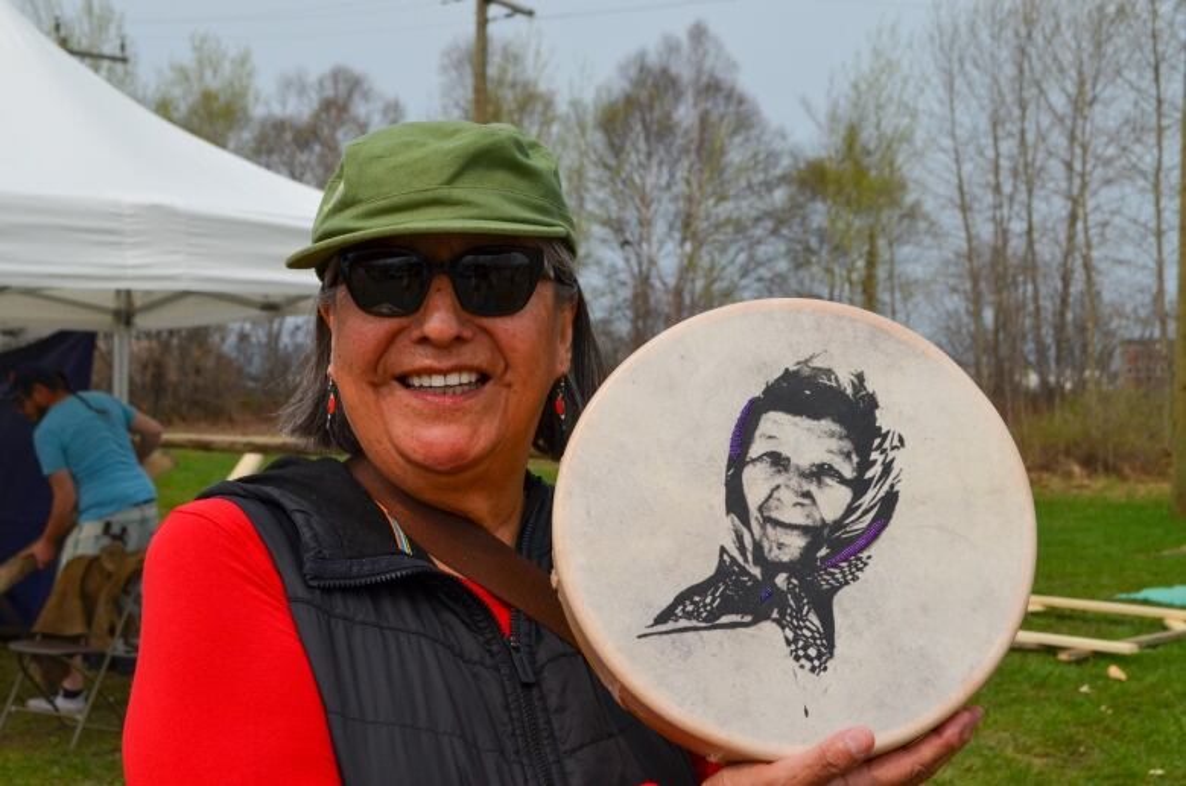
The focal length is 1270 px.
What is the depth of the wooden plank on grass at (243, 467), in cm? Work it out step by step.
Opposite edges: (227, 479), (264, 455)
True size ≈ 17.0 cm
Apparent size = √((264 - 227)² + (479 - 455)²) = 44 px
Depth = focal length × true size / apparent size = 1270 × 17.0 / 44 = 490.7 cm
